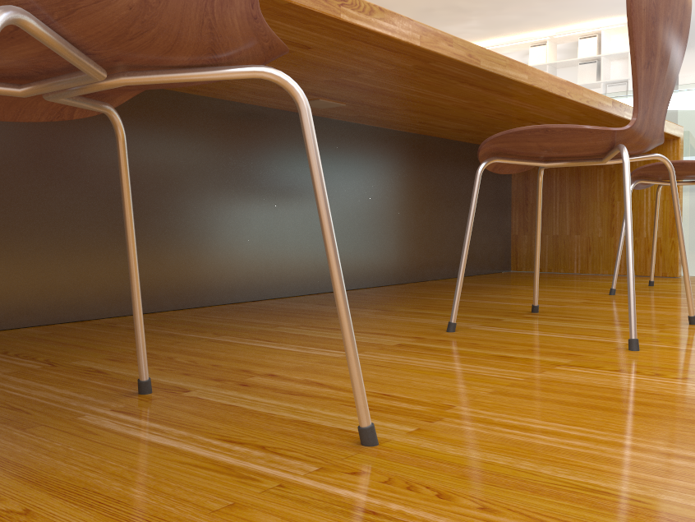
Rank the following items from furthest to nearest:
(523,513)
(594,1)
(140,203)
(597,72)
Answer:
(597,72)
(594,1)
(140,203)
(523,513)

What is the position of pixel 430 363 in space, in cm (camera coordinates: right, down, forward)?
(13, 16, 114)

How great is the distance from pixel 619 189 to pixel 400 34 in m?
2.00

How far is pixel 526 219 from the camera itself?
332 cm

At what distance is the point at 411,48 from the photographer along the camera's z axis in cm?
142

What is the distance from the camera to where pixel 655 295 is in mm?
2215

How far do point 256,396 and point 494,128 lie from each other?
1.90 metres

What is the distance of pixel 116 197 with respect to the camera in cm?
172

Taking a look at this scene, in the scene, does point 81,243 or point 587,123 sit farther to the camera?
point 587,123

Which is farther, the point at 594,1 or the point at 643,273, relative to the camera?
the point at 594,1

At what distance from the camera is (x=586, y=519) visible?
0.54 meters

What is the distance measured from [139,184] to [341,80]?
1.80 feet

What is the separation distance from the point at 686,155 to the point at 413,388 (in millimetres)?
2492

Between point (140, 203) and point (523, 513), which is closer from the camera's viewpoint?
point (523, 513)

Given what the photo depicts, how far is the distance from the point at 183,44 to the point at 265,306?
139 centimetres

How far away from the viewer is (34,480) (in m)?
0.62

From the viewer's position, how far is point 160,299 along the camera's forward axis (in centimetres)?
183

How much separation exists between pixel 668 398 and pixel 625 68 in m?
9.39

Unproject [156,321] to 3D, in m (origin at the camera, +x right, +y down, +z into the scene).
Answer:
(-0.43, 0.14, 1.65)

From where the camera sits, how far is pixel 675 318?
1673mm

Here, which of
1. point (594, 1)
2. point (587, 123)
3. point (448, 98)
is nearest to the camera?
point (448, 98)

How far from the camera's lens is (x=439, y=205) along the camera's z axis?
2.87 meters

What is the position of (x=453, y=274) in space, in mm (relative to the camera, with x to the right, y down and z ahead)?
(433, 53, 2968)
